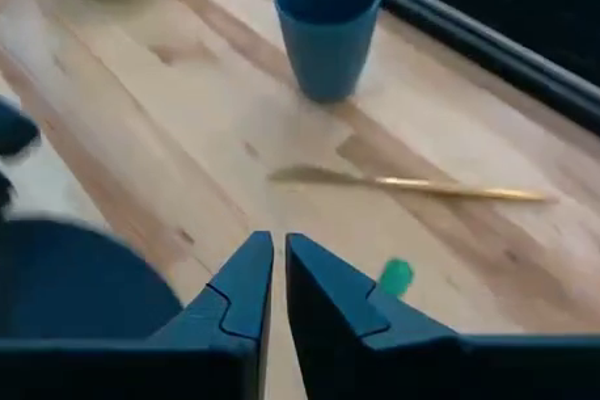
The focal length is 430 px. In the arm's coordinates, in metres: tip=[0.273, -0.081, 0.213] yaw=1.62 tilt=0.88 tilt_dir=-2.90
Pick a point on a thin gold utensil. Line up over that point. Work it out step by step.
Thin gold utensil: at (309, 175)
Spot straight below the gripper: (335, 358)
Offset right in the image ≈ -0.008 m
Offset up in the image ≈ 0.145 m
Image right, in the arm's axes = (cos(yaw), sin(yaw)) = (cos(1.62), sin(1.62)) = (-0.049, 0.999)
Image up, in the arm's axes = (-sin(yaw), cos(yaw)) = (-0.999, -0.049)
Move = offset right · image right + offset up · image up = -0.008 · (-0.049, 0.999) + 0.145 · (-0.999, -0.049) = (-0.144, -0.015) m
New position = tip + move = (0.273, -0.081) + (-0.144, -0.015) = (0.129, -0.096) m
Length of the move = √((-0.144)² + (-0.015)²) = 0.145 m
Lined up to begin with (within 0.02 m)? 0.145 ≥ 0.02, so no
